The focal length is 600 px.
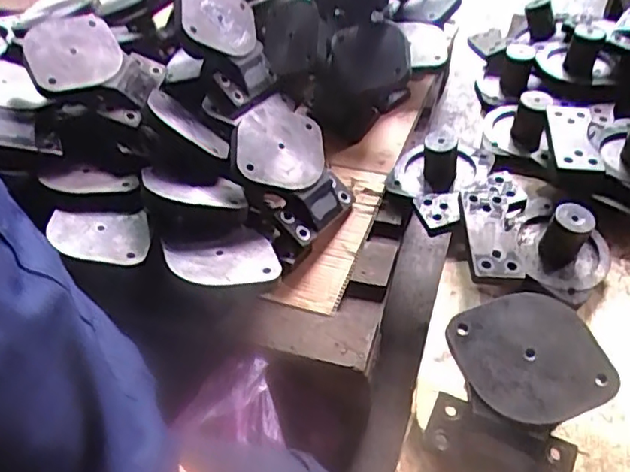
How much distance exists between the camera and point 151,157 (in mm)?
868

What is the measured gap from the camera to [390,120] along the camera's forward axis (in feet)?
2.736

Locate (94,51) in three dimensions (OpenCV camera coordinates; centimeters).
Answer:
(-31.5, -26.4, 86.4)

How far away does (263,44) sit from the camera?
992 mm

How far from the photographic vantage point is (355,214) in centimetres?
84.0

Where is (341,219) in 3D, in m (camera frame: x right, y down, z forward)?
(0.036, -0.022, 0.823)

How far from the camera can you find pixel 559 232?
2.258 ft

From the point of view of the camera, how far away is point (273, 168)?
767 millimetres

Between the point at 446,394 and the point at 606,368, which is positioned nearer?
the point at 606,368

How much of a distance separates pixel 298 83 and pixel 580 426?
0.640 meters

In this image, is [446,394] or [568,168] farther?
[568,168]

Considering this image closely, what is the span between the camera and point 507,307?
59.8cm

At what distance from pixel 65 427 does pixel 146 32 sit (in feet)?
3.228

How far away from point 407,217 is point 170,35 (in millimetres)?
546

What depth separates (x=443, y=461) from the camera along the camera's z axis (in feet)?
1.997

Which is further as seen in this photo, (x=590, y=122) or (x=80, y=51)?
(x=80, y=51)

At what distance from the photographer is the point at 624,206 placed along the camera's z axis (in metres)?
0.725

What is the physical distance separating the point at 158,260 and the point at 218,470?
0.438 metres

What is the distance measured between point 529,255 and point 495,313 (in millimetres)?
146

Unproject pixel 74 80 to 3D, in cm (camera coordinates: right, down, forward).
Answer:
(-33.2, -21.6, 83.5)

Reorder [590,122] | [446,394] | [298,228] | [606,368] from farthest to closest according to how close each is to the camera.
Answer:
[298,228] > [590,122] > [446,394] > [606,368]

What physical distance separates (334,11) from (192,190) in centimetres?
41.1

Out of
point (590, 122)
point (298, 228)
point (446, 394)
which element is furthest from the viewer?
point (298, 228)
